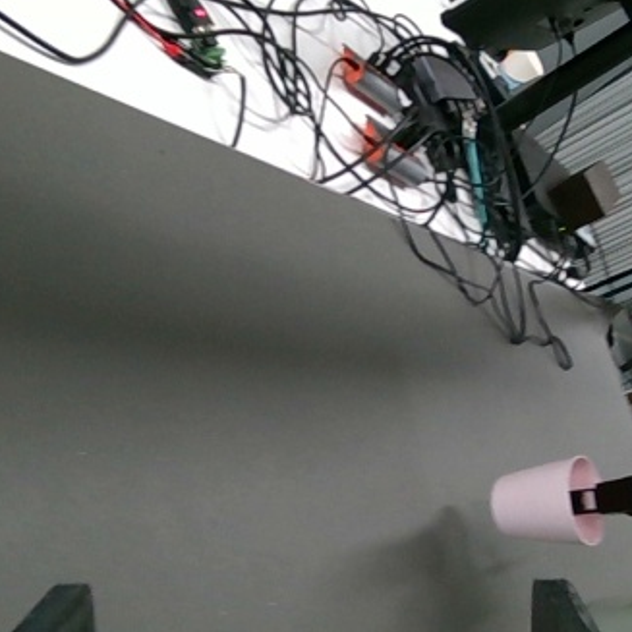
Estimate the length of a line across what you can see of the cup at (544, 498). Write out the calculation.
Physical size: about 6.3 cm
Edge pixels: (541, 466), (549, 539)
Size in the image = sqrt((549 - 541)^2 + (539 - 466)^2) = 73 px
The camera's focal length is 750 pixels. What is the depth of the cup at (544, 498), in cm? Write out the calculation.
Distance = focal length * physical size / size in the image = 750 * 6.3 / 73 = 64.7 cm
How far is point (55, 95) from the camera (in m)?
0.511
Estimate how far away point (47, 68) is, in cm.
52.2
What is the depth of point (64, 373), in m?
0.434
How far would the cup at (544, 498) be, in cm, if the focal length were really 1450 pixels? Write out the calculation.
Distance = focal length * physical size / size in the image = 1450 * 6.3 / 73 = 125.1 cm
